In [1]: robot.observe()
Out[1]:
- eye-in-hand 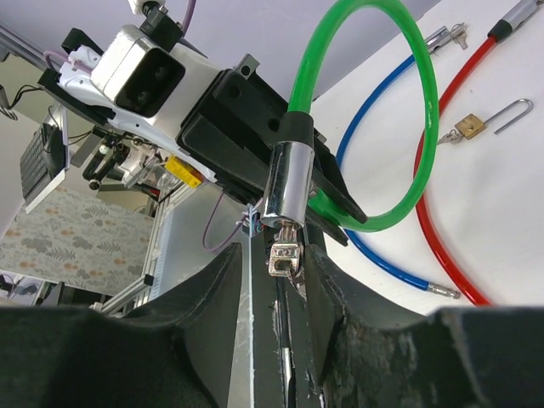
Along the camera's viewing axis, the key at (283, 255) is 0.154 m out.
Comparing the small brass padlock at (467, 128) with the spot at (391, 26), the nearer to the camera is the small brass padlock at (467, 128).
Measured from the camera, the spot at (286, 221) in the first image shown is 0.153 m away.
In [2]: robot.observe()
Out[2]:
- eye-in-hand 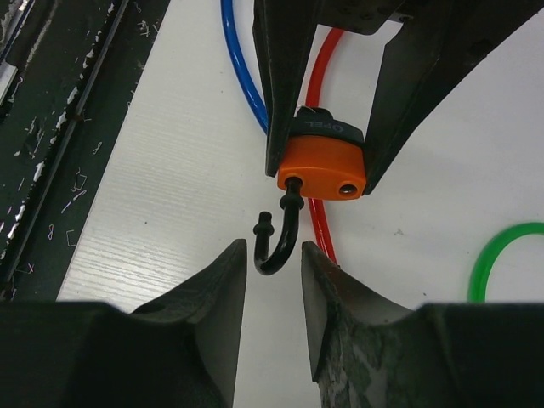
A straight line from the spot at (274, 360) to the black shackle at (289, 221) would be 0.173 m long.
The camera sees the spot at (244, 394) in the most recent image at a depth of 0.260 m.
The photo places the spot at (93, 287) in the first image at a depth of 2.081 m.
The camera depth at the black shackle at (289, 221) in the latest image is 0.143 m.
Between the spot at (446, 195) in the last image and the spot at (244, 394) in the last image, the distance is 0.262 m.
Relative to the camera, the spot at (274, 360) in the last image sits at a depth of 0.269 m.
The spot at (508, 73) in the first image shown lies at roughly 0.448 m from the camera.
